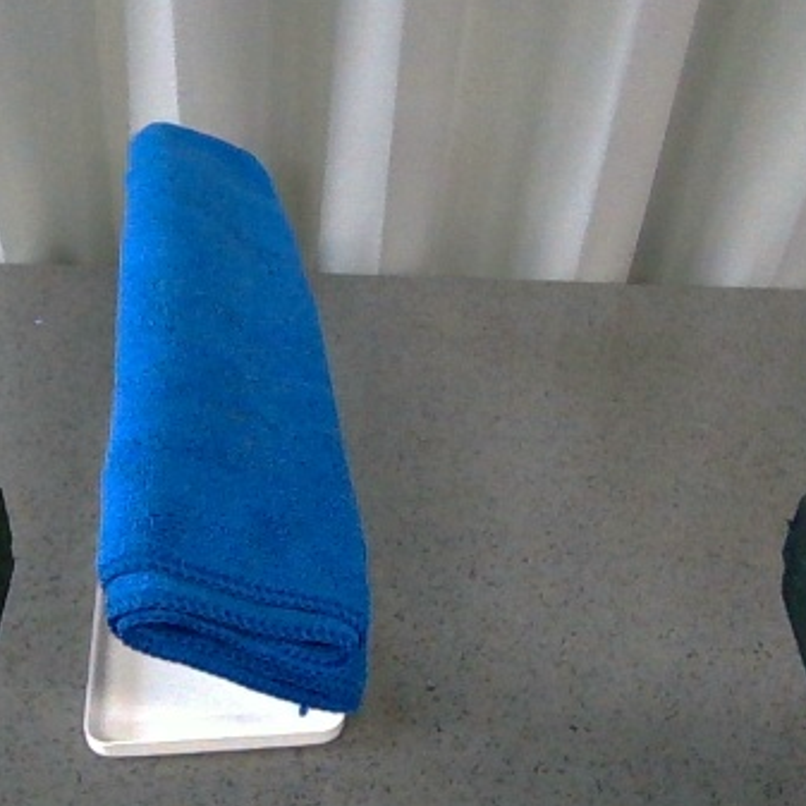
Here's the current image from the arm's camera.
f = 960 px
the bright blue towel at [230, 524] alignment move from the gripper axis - left: 0.031 m, down: 0.140 m
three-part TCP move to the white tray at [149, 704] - left: 0.071 m, down: 0.262 m, forward: 0.187 m
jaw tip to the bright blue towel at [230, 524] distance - 0.214 m
